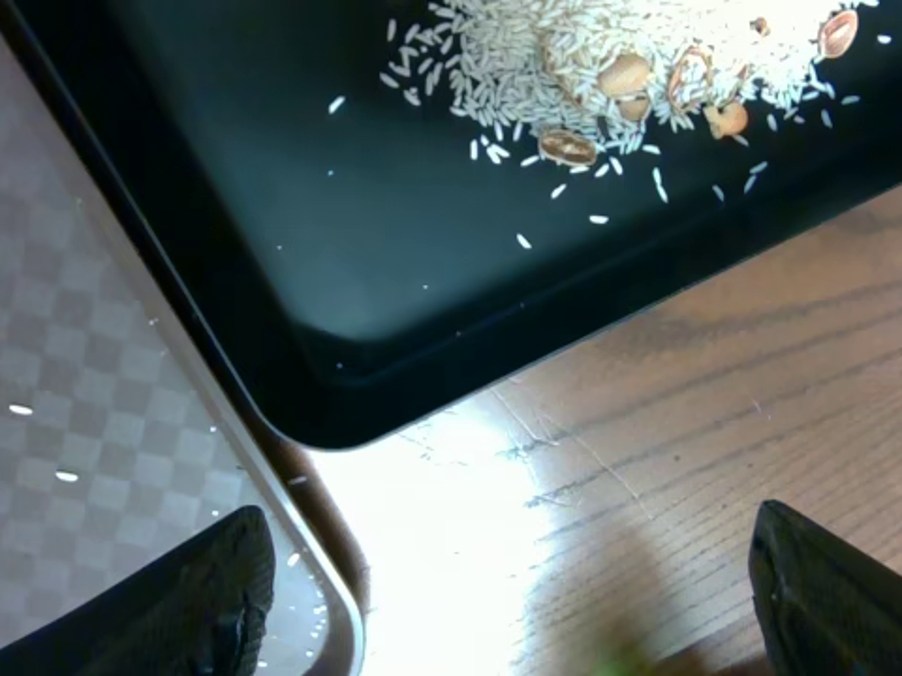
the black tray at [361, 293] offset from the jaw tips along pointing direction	13.0 cm.
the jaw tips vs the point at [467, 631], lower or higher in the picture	Higher.
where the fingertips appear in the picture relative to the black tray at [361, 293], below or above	Below.
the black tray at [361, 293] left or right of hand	Left.
